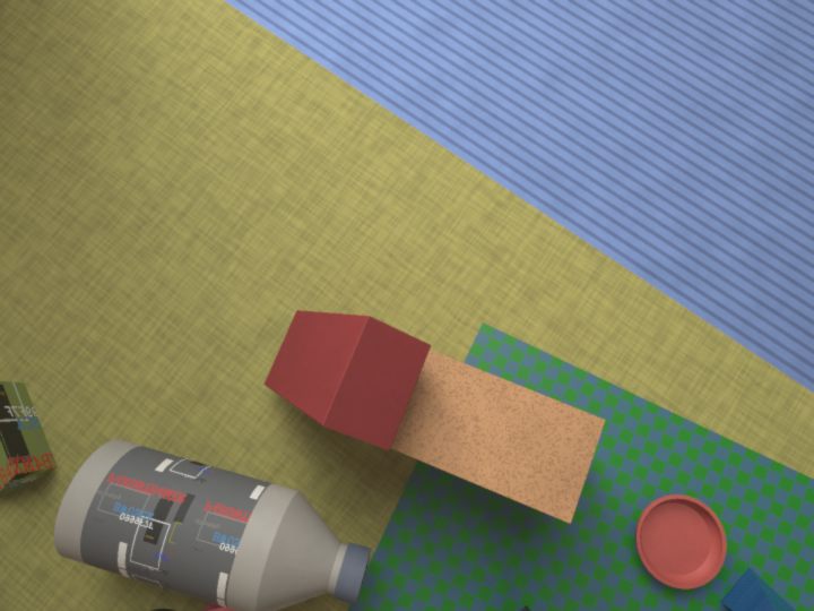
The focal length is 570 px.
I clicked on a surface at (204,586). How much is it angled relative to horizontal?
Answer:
36 deg
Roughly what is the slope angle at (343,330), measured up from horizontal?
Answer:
61 deg
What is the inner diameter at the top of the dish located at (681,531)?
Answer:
0.049 m
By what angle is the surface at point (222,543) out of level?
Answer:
9 deg
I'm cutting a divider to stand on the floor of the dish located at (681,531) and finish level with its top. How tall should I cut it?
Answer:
0.008 m
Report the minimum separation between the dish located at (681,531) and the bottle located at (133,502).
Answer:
0.160 m
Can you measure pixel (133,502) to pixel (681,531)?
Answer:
0.319 m
